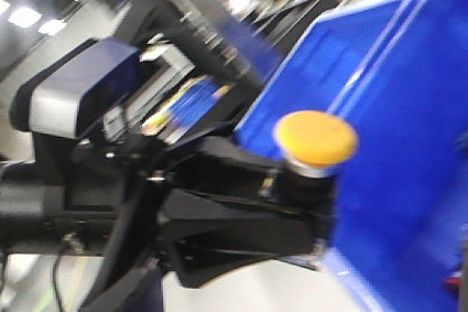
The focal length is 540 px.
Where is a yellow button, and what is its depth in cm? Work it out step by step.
Location: (319, 140)
Opposite edges: (275, 126), (355, 151)
Span in the image = √((355 − 275)² + (151 − 126)²) = 84 px
Real span ≈ 3.9 cm
Depth = focal length × real span / span in the image = 540 × 3.9 / 84 = 25.1 cm
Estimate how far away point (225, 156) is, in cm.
29.7
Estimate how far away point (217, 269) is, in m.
0.284
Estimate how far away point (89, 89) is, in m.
0.262
